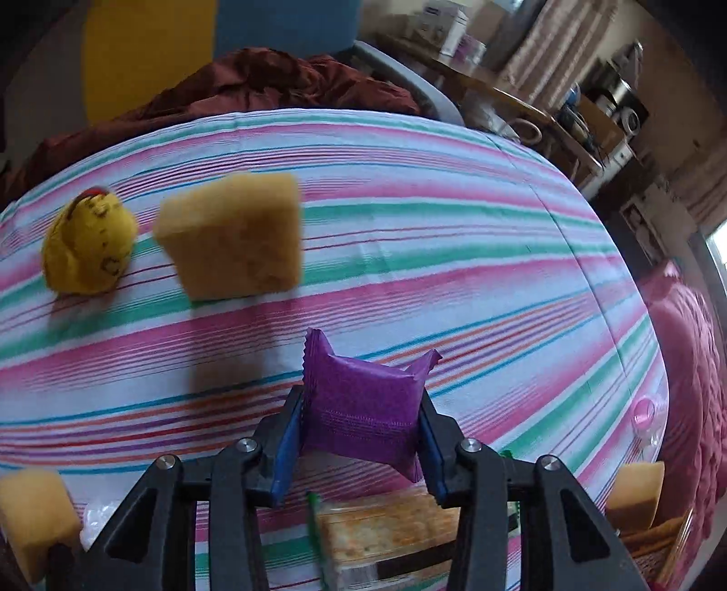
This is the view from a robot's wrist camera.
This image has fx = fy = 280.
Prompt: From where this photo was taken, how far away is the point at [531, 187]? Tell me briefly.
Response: The point at [531, 187] lies at roughly 0.287 m from the camera.

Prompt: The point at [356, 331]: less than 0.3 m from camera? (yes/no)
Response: yes

